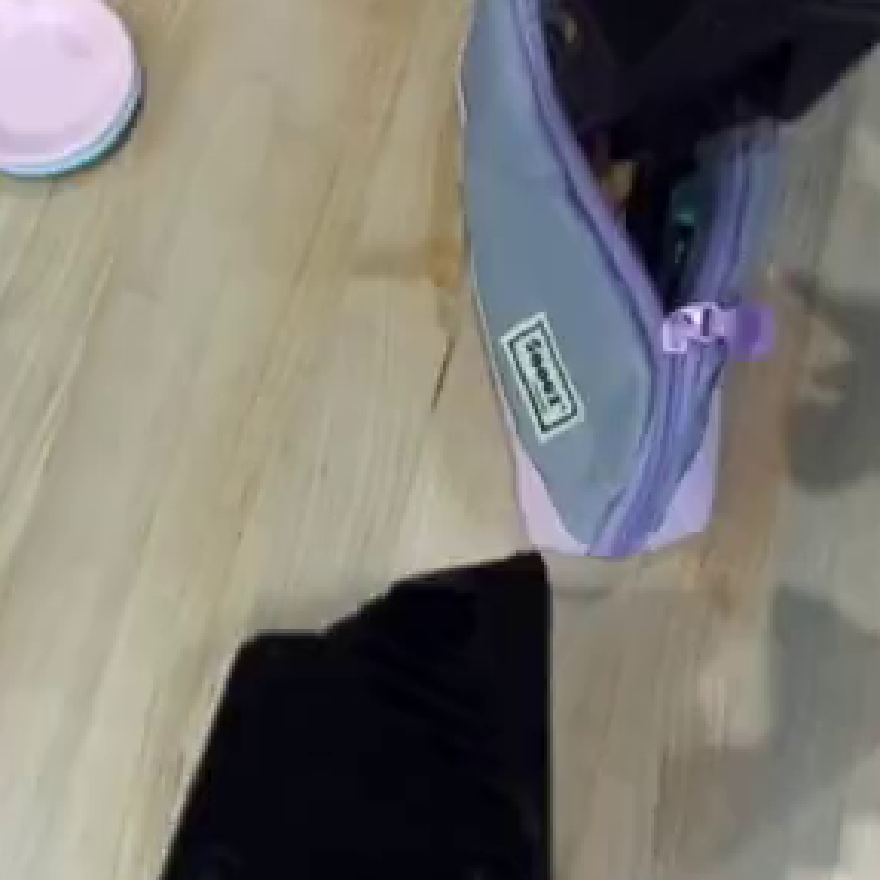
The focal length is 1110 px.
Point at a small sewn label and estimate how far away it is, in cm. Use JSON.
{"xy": [530, 343], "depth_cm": 37.0}
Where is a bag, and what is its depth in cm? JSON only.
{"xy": [609, 359], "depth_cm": 34.7}
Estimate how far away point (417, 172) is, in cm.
44.8
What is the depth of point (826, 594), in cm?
41.9
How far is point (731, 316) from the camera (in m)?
0.347
